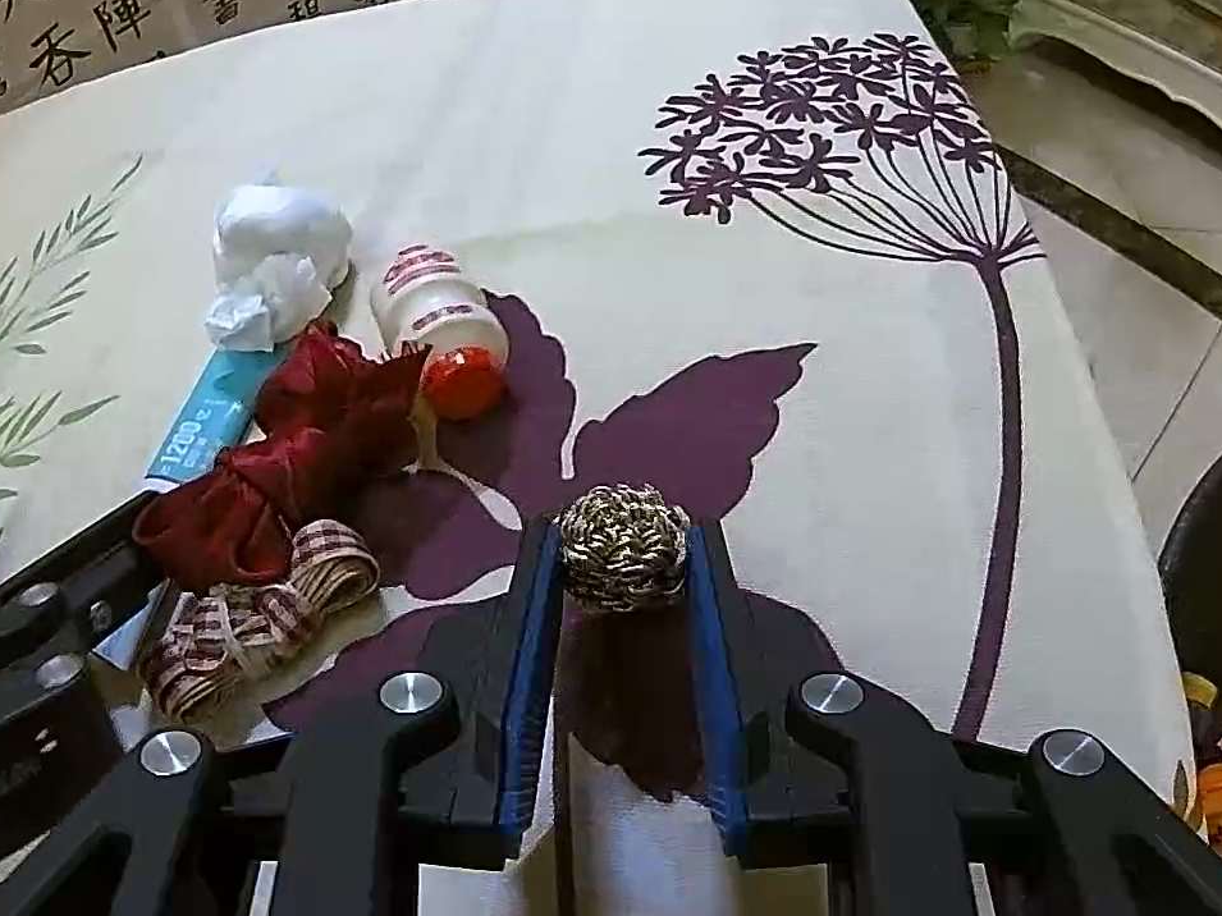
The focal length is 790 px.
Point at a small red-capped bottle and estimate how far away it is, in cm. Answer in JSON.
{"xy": [420, 301], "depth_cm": 16.6}
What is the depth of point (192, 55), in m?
0.359
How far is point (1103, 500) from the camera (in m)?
0.134
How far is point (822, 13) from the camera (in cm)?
27.9
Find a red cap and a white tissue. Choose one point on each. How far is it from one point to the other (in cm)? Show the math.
Red cap: pixel (463, 381), depth: about 16.1 cm
White tissue: pixel (278, 242), depth: about 18.1 cm
Offset in the image plane: about 6.2 cm
Depth offset = 18.1 - 16.1 = 2.0 cm
Distance = sqrt(offset in the image plane^2 + depth offset^2) = sqrt(6.2^2 + 2.0^2) = 6.5 cm
